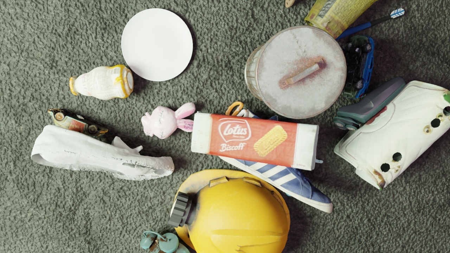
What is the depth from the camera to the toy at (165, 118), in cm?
62.7
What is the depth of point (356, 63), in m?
0.60
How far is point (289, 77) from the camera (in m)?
0.47
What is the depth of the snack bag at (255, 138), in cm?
56.8
